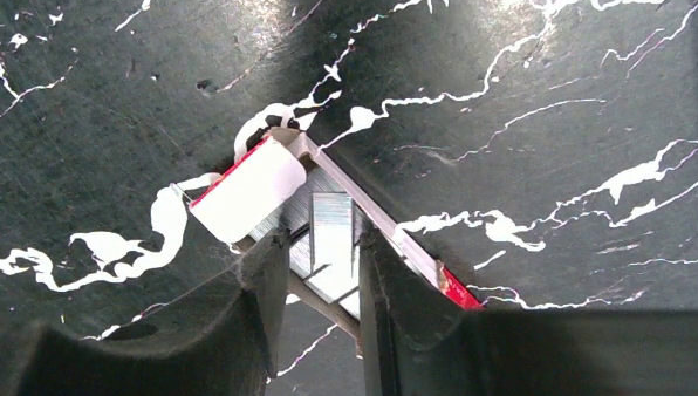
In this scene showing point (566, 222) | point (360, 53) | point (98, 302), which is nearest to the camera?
point (360, 53)

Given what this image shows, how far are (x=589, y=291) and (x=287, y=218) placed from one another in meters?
0.103

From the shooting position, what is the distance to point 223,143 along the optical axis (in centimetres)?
14.6

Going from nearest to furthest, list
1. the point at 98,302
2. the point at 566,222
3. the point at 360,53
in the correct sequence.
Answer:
the point at 360,53 < the point at 566,222 < the point at 98,302

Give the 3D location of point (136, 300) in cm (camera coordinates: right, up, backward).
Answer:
(-7.6, -3.7, -18.3)

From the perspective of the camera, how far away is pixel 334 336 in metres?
0.187

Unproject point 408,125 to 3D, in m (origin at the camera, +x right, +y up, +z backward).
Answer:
(0.016, 0.020, -0.139)

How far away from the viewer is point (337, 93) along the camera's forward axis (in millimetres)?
135

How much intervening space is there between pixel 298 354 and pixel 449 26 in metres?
0.131

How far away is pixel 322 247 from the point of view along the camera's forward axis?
15.2cm

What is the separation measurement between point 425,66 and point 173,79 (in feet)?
0.221

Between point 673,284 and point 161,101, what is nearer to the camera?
point 161,101

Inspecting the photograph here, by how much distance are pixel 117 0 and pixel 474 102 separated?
9.5cm

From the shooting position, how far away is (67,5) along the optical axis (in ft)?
0.413

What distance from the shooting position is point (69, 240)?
0.169m

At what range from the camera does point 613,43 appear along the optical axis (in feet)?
0.408

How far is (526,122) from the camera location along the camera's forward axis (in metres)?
0.137

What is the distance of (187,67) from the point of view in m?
0.133

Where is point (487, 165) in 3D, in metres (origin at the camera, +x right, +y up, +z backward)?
(0.040, 0.009, -0.145)

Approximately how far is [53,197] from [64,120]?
2.9cm

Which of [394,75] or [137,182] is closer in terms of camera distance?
[394,75]

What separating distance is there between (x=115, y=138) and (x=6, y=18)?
0.040m
